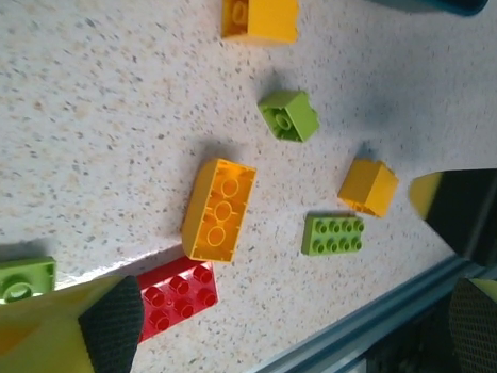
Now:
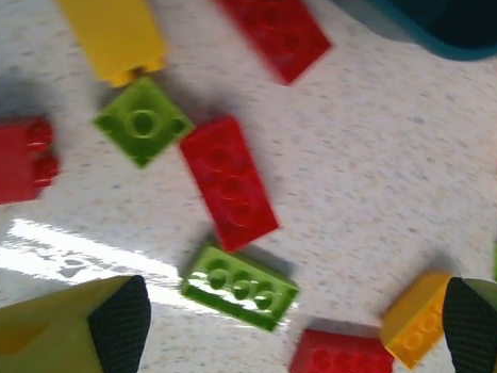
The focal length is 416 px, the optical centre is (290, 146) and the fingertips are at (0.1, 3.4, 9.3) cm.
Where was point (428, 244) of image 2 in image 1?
[188, 141]
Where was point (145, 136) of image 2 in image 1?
out of view
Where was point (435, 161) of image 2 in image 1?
[141, 57]
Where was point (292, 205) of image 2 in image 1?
out of view
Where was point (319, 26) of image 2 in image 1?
out of view
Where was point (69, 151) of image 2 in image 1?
out of view
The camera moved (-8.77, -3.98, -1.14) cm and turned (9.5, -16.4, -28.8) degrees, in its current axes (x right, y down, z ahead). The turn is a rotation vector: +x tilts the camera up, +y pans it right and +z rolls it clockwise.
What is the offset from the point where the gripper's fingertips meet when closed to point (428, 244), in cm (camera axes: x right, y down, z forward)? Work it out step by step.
Same point in image 1: (188, 141)
Lens distortion: small
With the camera's turn undone = (188, 141) rotated by (-9.5, 16.4, 28.8) degrees = (302, 189)
Shift in x = 302 - 428 = -126 px
Pixels from centre = 302 - 290 = 12 px
Depth = (focal length × move right - pixels from centre × move ahead) / shift = (416 × (-8.77) - 12 × (-1.14)) / (-126) = (-3648.32 - (-13.68)) / (-126) = -3634.64 / (-126) = 28.8 cm
Right of the camera = (x - centre x) × depth / focal length = (428 - 290) × 28.8 / 416 = 9.6 cm
Down from the camera = (y - centre y) × depth / focal length = (244 - 146) × 28.8 / 416 = 6.8 cm
Offset = (right, down, depth) - fingertips = (9.6, 6.8, 28.8) - (0.1, 3.4, 9.3) = (9.5, 3.4, 19.5) cm
Is that point where the fingertips would close? no
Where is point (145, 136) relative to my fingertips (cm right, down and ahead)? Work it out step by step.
Same point in image 1: out of view, so can't triangulate
Depth ≈ 18.9 cm
Right of the camera = (x - centre x) × depth / focal length = (145 - 290) × 18.9 / 416 = -6.6 cm
Down from the camera = (y - centre y) × depth / focal length = (136 - 146) × 18.9 / 416 = -0.5 cm
Offset = (right, down, depth) - fingertips = (-6.6, -0.5, 18.9) - (0.1, 3.4, 9.3) = (-6.7, -3.9, 9.6) cm
Is that point where the fingertips would close? no
